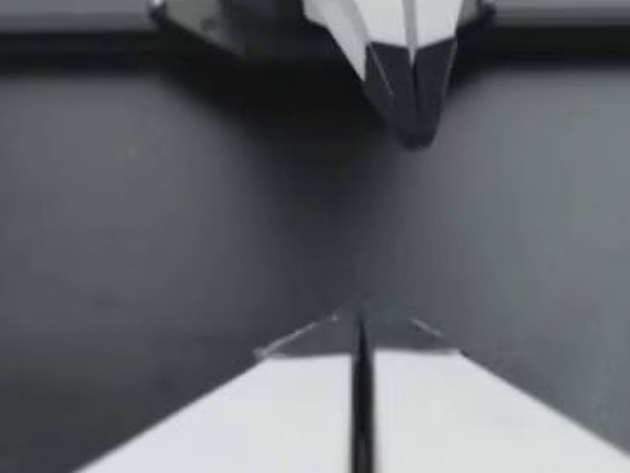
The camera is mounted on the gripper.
Operator: The surface at (256,294) — depth?
Robot: ~42.5 centimeters.
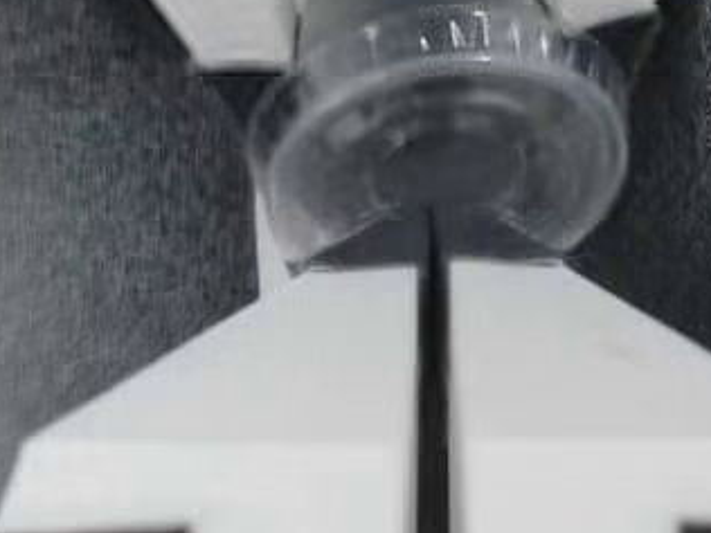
Operator: The surface at (678,167) — depth?
Robot: ~18.5 centimeters.
